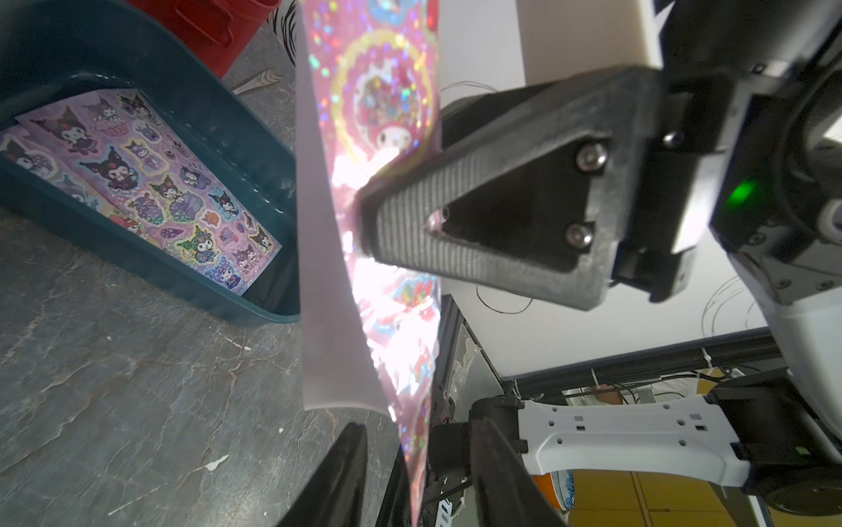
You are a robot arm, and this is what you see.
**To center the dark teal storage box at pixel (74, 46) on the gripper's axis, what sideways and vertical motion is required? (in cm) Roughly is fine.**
left: 24 / up: 12

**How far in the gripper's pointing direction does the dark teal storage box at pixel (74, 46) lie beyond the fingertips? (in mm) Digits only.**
191

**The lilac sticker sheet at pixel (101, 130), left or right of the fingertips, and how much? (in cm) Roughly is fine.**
left: 24

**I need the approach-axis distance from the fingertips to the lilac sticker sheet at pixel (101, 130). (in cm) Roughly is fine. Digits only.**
18

